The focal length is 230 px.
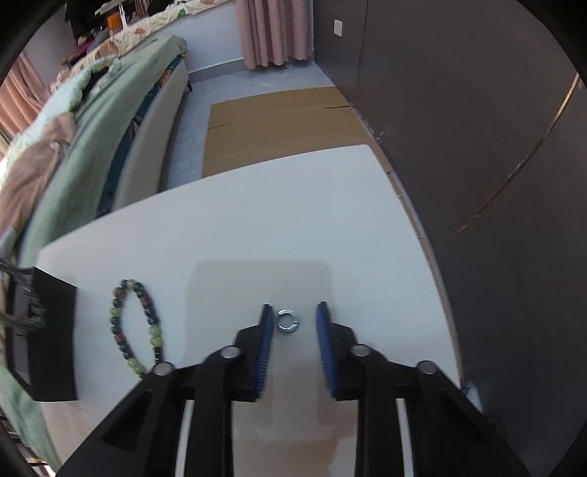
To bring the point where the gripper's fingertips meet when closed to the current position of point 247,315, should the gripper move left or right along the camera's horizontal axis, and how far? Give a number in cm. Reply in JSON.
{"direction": "left", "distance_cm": 2.9}

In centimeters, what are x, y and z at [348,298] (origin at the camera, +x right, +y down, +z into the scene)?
(3.4, 2.9, 13.2)

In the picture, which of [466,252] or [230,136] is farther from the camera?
[230,136]

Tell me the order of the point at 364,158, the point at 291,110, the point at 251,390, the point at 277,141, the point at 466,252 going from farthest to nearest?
the point at 291,110, the point at 277,141, the point at 466,252, the point at 364,158, the point at 251,390

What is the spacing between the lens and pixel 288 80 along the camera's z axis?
3.416ft

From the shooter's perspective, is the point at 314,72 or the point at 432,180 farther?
the point at 314,72

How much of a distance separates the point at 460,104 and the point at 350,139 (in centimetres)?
51.5

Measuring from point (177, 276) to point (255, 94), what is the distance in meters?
1.21

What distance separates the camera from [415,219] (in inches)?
25.79

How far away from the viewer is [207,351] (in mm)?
125

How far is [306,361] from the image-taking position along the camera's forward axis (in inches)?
4.72

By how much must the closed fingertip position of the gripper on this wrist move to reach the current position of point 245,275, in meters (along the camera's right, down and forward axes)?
(-0.032, -0.021, 0.013)

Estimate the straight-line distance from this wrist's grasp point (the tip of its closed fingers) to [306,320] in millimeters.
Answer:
8

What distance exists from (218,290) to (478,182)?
54.9cm

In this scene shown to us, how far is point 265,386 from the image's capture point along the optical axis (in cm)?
11.6

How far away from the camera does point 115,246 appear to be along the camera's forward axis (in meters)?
0.16

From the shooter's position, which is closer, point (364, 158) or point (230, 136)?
point (364, 158)

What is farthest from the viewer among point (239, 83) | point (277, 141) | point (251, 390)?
point (239, 83)

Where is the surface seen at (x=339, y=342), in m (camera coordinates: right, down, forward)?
(0.019, 0.038, 0.087)

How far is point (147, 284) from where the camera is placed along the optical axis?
0.14 m

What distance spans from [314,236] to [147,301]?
128 mm

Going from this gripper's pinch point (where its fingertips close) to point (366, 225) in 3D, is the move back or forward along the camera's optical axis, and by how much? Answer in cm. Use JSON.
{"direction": "forward", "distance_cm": 2.0}

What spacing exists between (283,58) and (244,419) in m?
1.59

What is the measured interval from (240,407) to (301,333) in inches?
2.41

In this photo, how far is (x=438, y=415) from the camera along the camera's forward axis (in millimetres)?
43

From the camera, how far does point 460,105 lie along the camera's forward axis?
1.076ft

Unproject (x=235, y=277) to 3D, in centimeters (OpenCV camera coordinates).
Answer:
(-3.7, 1.7, 14.2)
